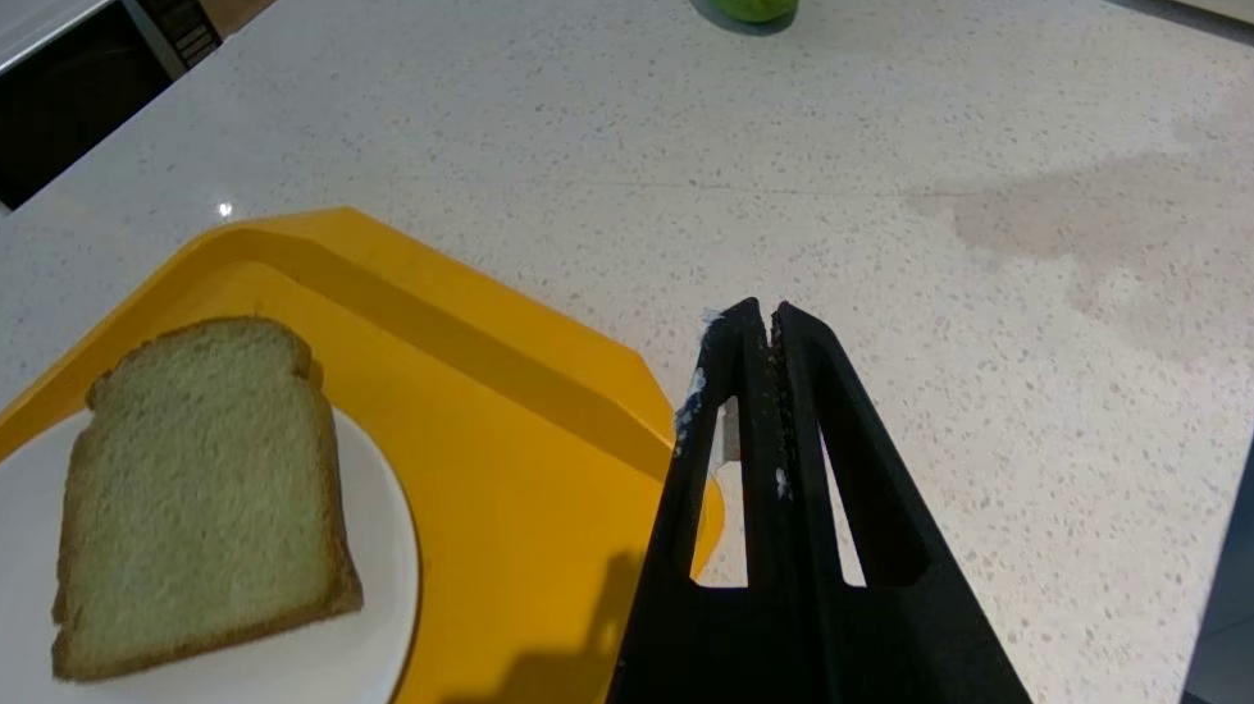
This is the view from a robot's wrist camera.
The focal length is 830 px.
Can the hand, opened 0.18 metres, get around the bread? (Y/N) Y
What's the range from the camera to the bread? 0.329 metres
